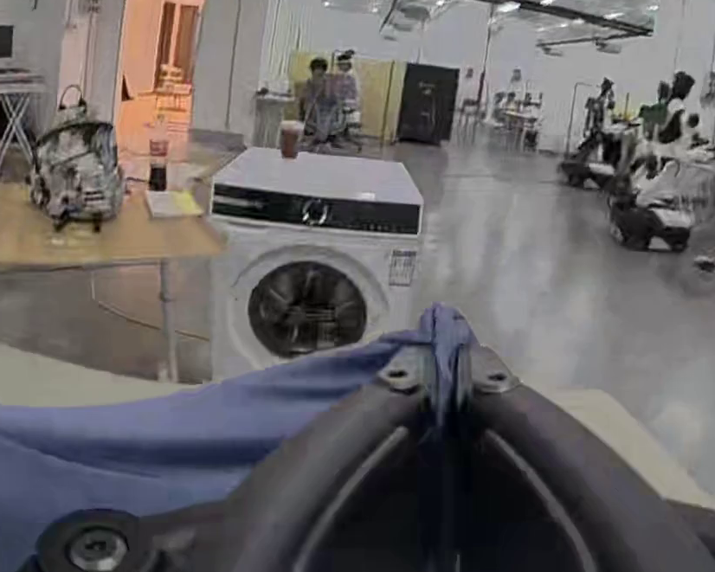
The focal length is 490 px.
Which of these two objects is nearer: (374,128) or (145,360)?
(145,360)

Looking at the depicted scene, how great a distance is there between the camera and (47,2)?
4.530 m

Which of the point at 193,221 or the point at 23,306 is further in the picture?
the point at 23,306

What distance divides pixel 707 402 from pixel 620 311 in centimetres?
99.0

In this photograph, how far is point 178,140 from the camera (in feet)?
19.267

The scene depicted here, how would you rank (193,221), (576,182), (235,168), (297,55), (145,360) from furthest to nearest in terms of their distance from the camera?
(297,55) > (576,182) > (145,360) > (235,168) > (193,221)

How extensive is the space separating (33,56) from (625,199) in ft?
21.836

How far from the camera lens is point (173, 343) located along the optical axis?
1523 millimetres

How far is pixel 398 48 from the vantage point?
23.861 feet

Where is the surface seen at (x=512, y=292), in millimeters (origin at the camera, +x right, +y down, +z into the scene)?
(961, 69, 3013)

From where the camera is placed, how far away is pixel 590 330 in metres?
2.560

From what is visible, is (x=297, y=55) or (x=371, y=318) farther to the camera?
(x=297, y=55)

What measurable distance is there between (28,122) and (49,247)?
5.140 meters

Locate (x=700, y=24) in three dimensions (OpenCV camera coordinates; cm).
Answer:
(441.5, -313.0, 458.9)

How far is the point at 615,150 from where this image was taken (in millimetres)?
6122

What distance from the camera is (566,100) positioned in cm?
648.7

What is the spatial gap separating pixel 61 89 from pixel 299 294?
5395mm

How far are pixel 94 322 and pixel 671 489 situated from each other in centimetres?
223.0

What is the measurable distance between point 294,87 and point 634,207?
4.938 metres

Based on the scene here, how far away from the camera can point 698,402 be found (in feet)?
6.219

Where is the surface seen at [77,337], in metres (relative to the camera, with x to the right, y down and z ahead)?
(-1.226, 0.301, 2.008)

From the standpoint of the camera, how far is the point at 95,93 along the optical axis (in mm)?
5703

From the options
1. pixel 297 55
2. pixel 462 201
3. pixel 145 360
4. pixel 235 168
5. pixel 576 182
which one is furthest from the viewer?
pixel 297 55
